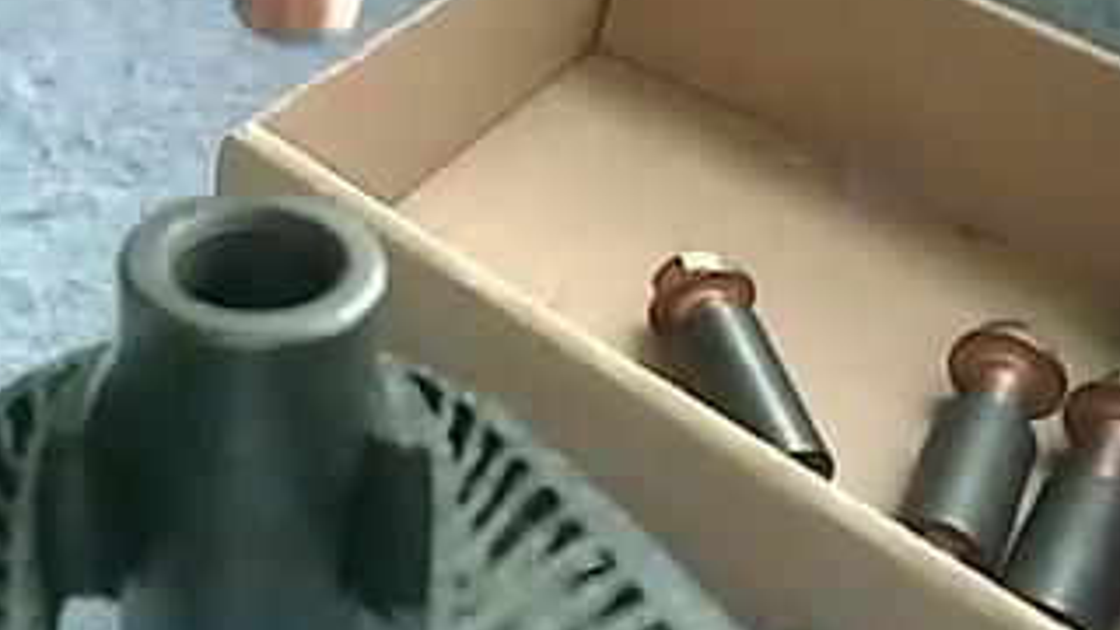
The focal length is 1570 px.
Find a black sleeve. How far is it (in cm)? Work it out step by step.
Position in the image: (243, 453)
Opposite edges: (47, 455), (425, 455)
Apparent size = 425 - 47 = 378 px
Actual size ~ 2.6 cm
Distance from the camera = focal length * actual size / apparent size = 1570 * 2.6 / 378 = 10.8 cm
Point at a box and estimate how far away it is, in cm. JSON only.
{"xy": [939, 33], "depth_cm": 32.9}
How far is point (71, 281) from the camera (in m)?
0.30
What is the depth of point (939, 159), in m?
0.34
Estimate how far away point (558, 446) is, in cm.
23.6
